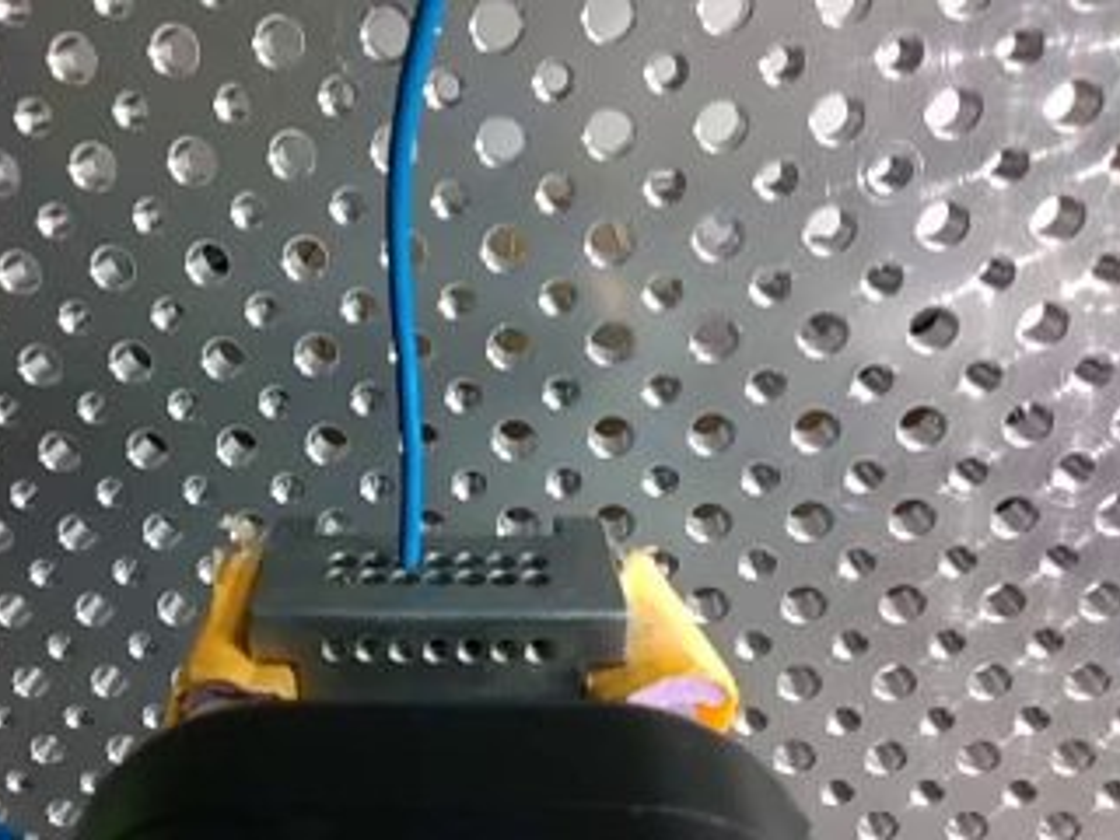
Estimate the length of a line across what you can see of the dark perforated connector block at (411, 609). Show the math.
Physical size ≈ 4.0 cm
Edge pixels: (253, 609), (624, 609)
Apparent size = 624 - 253 = 371 px
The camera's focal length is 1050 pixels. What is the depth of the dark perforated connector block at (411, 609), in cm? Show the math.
Distance = focal length * physical size / apparent size = 1050 * 4.0 / 371 = 11.3 cm
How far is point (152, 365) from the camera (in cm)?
22.4
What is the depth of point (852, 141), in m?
0.192
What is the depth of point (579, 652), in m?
0.114
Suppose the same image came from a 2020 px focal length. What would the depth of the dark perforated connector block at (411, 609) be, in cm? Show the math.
Distance = focal length * physical size / apparent size = 2020 * 4.0 / 371 = 21.8 cm
